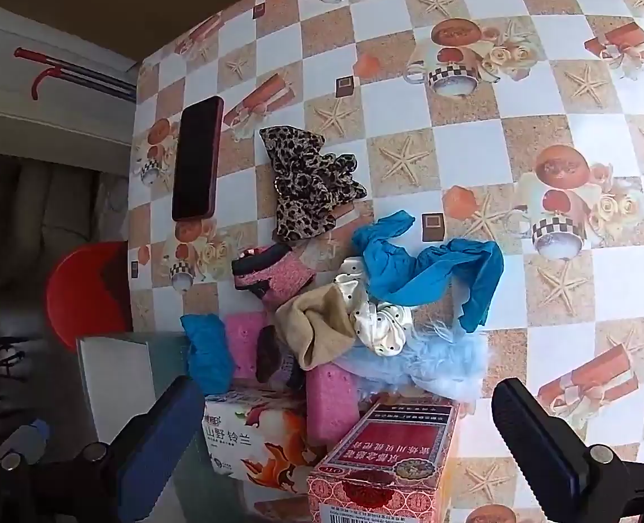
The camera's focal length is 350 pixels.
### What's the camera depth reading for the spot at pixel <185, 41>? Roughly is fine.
45 cm from the camera.

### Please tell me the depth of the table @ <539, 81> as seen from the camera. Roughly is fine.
Close to 25 cm.

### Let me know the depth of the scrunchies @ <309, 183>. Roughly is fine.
Approximately 31 cm.

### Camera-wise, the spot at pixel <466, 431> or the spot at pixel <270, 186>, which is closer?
Looks like the spot at pixel <466, 431>.

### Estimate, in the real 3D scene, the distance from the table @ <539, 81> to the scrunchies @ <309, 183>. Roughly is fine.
It comes to 25 cm.

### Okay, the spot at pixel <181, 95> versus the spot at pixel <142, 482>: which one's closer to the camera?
The spot at pixel <142, 482>.

